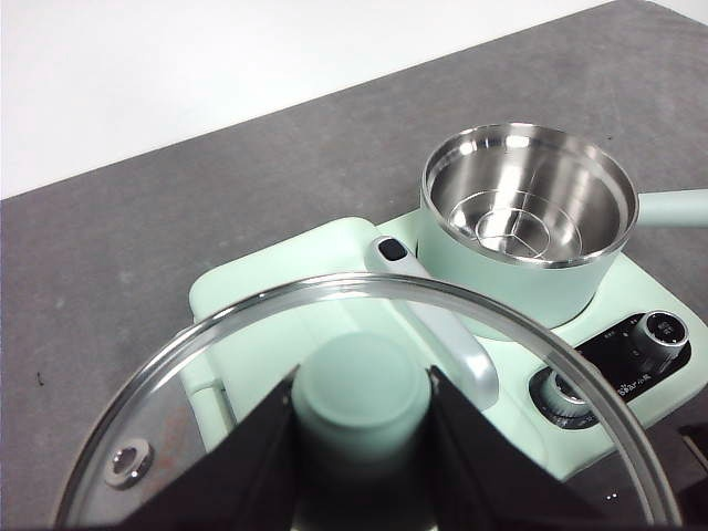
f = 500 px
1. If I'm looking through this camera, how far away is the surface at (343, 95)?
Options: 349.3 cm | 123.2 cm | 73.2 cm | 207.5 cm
73.2 cm
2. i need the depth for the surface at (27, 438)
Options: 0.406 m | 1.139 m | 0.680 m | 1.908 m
0.406 m
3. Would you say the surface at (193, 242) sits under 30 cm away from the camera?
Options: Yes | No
No
